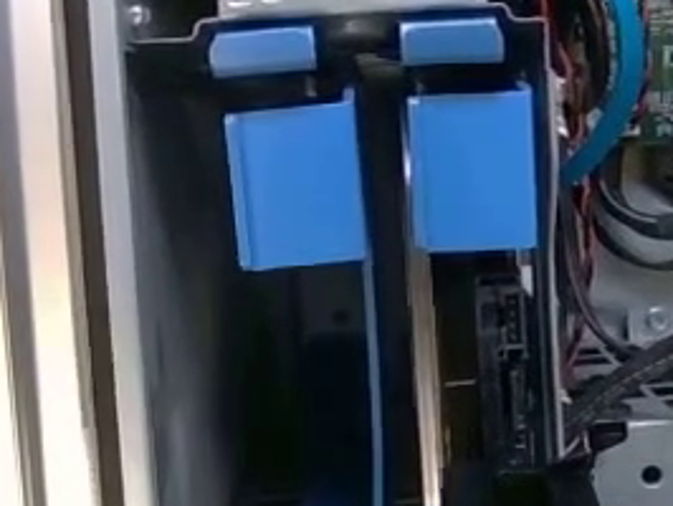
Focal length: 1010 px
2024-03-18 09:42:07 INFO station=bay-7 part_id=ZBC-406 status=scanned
Q: Where along the depth axis is the point located at (466, 168), counting from the camera? Answer in mm. Digits only.
A: 164
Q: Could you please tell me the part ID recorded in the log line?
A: ZBC-406
Q: Tell me how far it is between the point located at (466, 168) and the spot at pixel (545, 481). Answer in mm. Digits only.
A: 51
Q: Is distance camera to the spot at pixel (588, 216) smaller than 160 mm? Answer yes or no.
A: no
Q: Which sits closer to the camera, the spot at pixel (393, 41) or the spot at pixel (79, 345), in this frame?
A: spot at pixel (393, 41)
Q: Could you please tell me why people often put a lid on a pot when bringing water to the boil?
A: A lid keeps heat and steam in, so the water boils sooner.
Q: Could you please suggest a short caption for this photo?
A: Blue tabs inside an electronics enclosure
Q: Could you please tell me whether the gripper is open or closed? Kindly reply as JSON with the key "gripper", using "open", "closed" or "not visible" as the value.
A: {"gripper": "not visible"}
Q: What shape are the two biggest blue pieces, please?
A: Roughly rectangular
